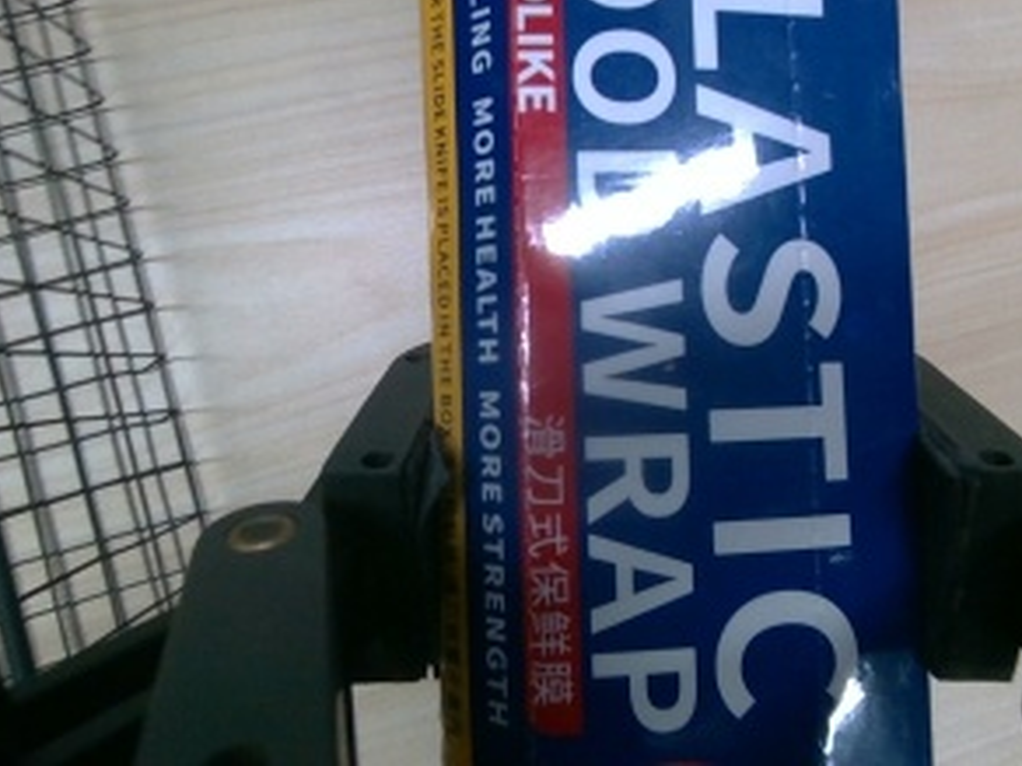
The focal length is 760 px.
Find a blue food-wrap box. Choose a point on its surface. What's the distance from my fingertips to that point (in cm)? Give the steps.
Where the fingertips would meet: pixel (646, 397), depth ≈ 11.4 cm
Blue food-wrap box: pixel (670, 246), depth ≈ 7.4 cm
Forward = object depth - fingertip depth = 7.4 - 11.4 = -4.0 cm
Right of the fingertips ≈ -0.1 cm
Down from the fingertips ≈ -1.7 cm
Straight-line distance = √(forward² + right² + down²) = √((-4.0)² + (-0.1)² + (-1.7)²) = 4.3 cm
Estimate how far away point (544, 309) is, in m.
0.073
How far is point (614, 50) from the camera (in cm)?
7.5
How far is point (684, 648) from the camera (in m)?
0.072
